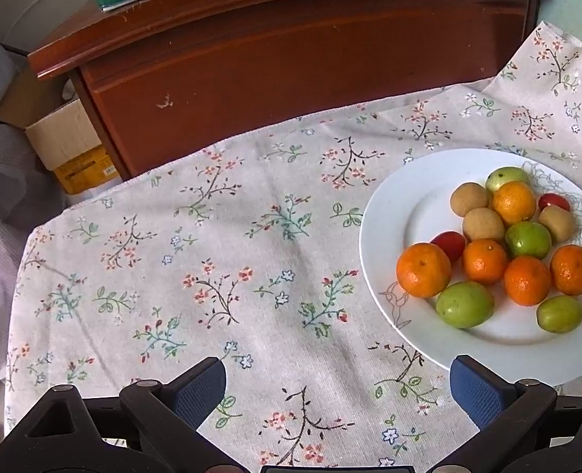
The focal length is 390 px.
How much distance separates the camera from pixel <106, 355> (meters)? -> About 0.252 meters.
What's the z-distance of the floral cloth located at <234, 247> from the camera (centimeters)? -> About 29.1 centimeters.
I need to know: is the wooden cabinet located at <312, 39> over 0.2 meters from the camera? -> Yes.
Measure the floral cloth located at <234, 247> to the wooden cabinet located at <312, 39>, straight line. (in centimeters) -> About 18.8 centimeters.
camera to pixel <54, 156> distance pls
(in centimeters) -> About 44.0 centimeters.
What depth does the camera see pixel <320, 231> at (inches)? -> About 11.4 inches.
